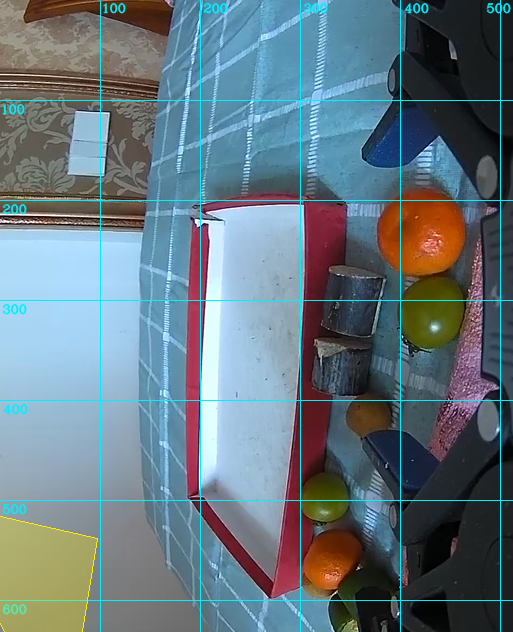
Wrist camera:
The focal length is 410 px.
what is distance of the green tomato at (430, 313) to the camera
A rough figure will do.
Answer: In camera coordinates, the green tomato at (430, 313) has a depth of 172 millimetres.
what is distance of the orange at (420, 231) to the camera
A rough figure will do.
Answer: The photo places the orange at (420, 231) at a depth of 170 millimetres.
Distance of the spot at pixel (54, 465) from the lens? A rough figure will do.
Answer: In camera coordinates, the spot at pixel (54, 465) has a depth of 853 millimetres.
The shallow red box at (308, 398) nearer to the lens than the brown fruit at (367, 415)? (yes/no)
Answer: No.
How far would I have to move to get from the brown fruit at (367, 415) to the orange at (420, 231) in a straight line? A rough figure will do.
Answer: In the real scene, the brown fruit at (367, 415) and the orange at (420, 231) are separated by 105 millimetres, point to point.
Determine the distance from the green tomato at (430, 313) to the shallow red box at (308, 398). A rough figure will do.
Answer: The Euclidean distance from the green tomato at (430, 313) to the shallow red box at (308, 398) measures 108 millimetres.
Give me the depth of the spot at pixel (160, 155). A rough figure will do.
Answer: The spot at pixel (160, 155) is at a depth of 625 millimetres.
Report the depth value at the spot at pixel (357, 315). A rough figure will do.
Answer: The distance from the camera to the spot at pixel (357, 315) is 219 millimetres.
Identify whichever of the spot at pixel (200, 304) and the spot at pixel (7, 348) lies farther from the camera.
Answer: Between the spot at pixel (200, 304) and the spot at pixel (7, 348), the greater distance from the camera belongs to the spot at pixel (7, 348).
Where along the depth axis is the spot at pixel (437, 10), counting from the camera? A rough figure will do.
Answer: Looking through the camera, the spot at pixel (437, 10) is about 58 millimetres away.
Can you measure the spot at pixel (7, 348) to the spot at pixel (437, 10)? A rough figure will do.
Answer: The spot at pixel (7, 348) and the spot at pixel (437, 10) are 986 millimetres apart.
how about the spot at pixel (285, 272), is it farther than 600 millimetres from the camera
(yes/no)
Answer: No.
